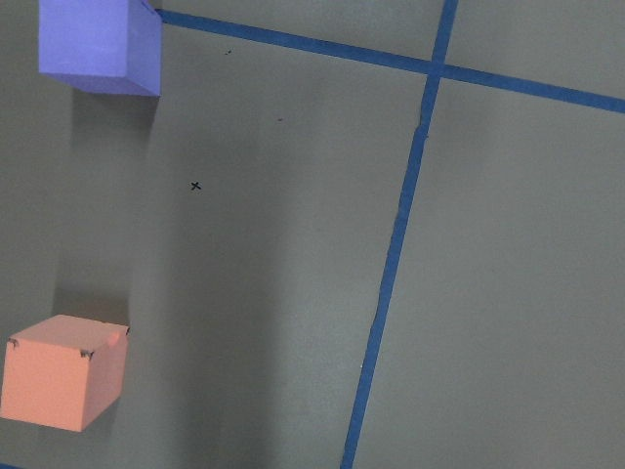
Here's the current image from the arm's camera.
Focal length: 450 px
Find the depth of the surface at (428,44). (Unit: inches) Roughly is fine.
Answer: 14 in
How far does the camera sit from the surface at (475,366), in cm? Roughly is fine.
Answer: 37 cm
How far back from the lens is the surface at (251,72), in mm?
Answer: 352 mm
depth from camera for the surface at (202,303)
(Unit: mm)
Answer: 370 mm
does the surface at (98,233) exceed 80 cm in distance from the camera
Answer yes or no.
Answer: No
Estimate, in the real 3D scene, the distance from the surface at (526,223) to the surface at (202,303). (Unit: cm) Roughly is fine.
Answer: 27 cm
